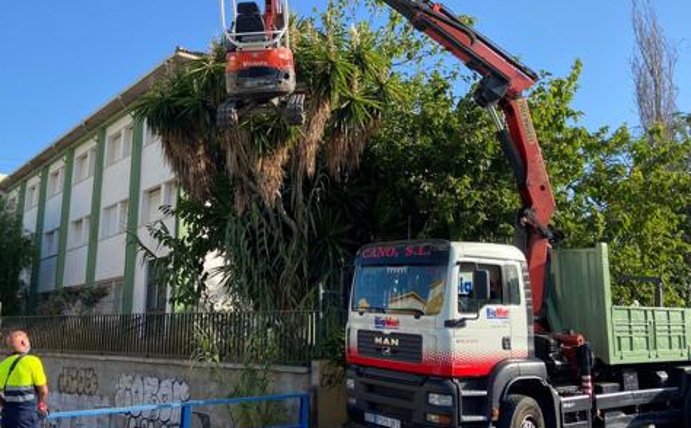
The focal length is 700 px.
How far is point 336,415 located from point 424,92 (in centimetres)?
759

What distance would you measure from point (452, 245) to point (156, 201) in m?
16.7

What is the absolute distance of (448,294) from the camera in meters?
8.17

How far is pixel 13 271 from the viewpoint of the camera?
32.0 metres

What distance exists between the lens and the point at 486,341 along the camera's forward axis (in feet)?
27.2

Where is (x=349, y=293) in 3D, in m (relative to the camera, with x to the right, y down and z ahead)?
(0.05, 1.15, 10.18)

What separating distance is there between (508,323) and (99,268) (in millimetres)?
21031

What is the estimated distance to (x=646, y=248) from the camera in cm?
1497

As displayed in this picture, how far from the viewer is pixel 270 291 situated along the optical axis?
13034mm

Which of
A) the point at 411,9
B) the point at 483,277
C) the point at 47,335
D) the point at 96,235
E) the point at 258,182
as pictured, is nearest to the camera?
the point at 483,277

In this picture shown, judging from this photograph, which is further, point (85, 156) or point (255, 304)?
point (85, 156)

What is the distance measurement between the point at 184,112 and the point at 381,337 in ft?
20.3

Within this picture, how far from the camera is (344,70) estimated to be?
40.8ft

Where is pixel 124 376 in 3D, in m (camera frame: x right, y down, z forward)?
(-4.84, 3.56, 15.24)

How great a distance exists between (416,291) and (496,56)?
4512 millimetres

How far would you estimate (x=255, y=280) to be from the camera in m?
12.9

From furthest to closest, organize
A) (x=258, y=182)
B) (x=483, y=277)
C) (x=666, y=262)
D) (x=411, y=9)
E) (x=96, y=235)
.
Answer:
(x=96, y=235) → (x=666, y=262) → (x=258, y=182) → (x=411, y=9) → (x=483, y=277)

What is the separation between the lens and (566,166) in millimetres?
14323

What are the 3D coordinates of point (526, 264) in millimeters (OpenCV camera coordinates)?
(2437, 674, 9531)

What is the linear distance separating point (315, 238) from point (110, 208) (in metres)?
15.6

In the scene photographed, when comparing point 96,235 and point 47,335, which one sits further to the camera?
point 96,235

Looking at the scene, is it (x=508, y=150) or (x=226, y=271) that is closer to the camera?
(x=508, y=150)

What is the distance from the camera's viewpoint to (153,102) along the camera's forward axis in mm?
12887
